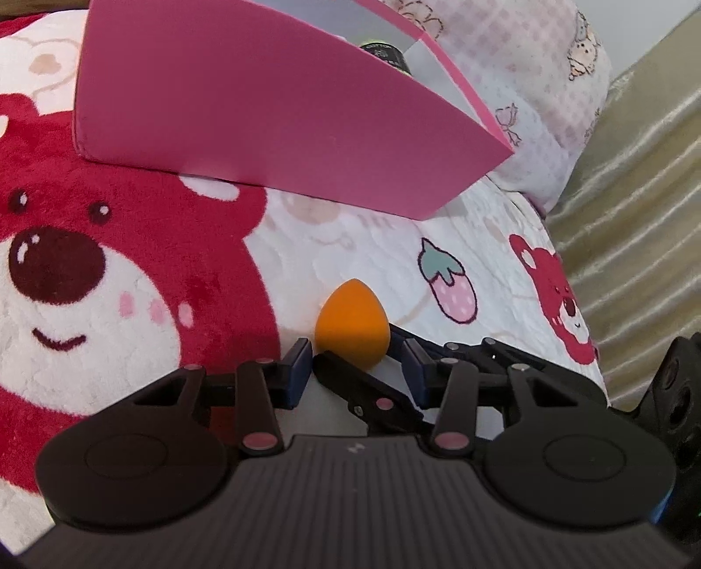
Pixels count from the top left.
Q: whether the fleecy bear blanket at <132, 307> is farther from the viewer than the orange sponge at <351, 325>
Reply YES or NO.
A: NO
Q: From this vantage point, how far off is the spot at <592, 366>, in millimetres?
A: roughly 393 millimetres
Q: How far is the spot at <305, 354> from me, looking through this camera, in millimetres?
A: roughly 131 millimetres
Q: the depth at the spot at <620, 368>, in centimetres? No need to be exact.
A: roughly 60 centimetres
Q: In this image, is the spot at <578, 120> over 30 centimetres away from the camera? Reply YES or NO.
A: YES
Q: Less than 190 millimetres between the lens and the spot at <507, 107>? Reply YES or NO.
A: NO
